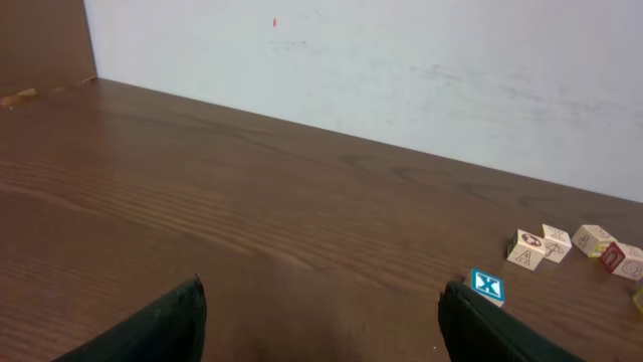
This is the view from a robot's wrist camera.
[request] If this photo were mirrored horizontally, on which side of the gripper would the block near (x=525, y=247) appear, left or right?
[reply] left
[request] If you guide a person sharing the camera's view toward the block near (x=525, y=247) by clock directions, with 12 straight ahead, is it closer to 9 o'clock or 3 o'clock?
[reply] 3 o'clock
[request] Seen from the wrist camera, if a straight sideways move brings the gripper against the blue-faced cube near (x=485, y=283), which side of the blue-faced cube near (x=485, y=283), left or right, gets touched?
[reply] left
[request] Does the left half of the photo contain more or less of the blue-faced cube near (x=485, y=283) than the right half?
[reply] less
